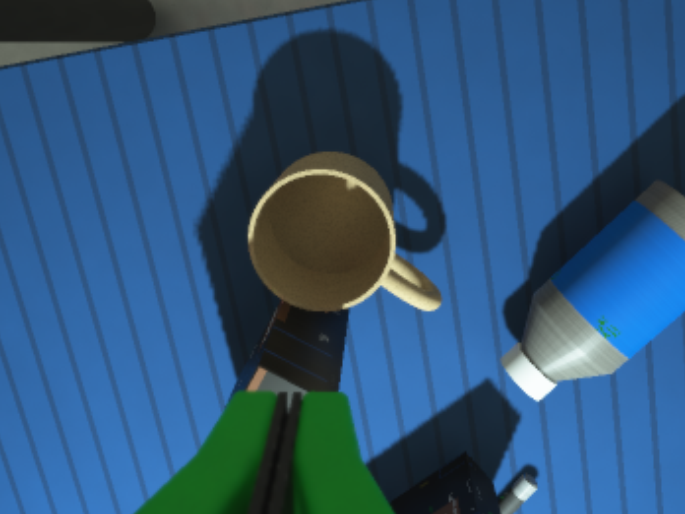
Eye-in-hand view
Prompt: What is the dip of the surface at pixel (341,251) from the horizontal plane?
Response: 0 deg

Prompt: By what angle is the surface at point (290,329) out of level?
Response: 90 deg

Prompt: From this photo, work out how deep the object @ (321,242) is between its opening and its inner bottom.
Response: 51 mm

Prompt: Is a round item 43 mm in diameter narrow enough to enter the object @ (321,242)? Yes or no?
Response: yes

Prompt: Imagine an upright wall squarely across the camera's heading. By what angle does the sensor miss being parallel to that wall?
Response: 72 deg

